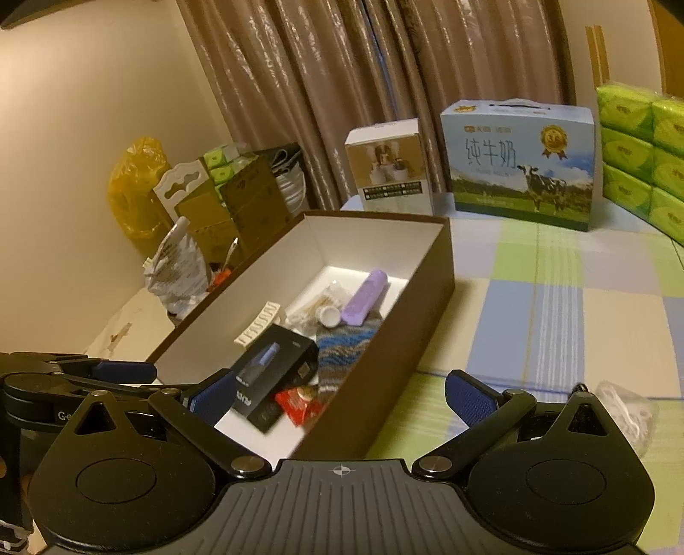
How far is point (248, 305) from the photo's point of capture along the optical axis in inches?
17.71

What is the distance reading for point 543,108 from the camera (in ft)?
1.28

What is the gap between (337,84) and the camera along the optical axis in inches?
51.30

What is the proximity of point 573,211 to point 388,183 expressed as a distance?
0.34m

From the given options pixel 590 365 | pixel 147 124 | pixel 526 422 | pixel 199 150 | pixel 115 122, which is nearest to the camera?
pixel 526 422

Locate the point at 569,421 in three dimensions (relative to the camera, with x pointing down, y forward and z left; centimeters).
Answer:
(3.2, 6.2, -5.9)

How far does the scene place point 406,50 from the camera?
1.03 metres

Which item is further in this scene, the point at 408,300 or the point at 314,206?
the point at 314,206

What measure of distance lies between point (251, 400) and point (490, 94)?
1.37 meters

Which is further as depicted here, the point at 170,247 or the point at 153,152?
the point at 153,152

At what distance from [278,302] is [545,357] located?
15.37 inches

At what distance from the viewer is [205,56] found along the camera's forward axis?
1347 mm

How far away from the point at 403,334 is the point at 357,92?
1.38 meters

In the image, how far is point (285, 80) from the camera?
1306mm

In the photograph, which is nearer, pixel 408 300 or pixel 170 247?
pixel 408 300

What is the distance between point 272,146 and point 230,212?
85.2cm

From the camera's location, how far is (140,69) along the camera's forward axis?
1.14 metres

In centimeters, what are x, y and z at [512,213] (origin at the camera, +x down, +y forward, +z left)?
(-15.2, 51.6, -31.7)

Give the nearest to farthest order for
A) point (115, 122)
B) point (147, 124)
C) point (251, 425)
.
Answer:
point (251, 425) → point (115, 122) → point (147, 124)

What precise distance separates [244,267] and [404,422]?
0.963 ft

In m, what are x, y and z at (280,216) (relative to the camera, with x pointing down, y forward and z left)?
(-0.368, 1.430, 0.276)

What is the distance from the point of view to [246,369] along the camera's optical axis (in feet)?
1.24

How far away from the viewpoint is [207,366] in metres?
0.40
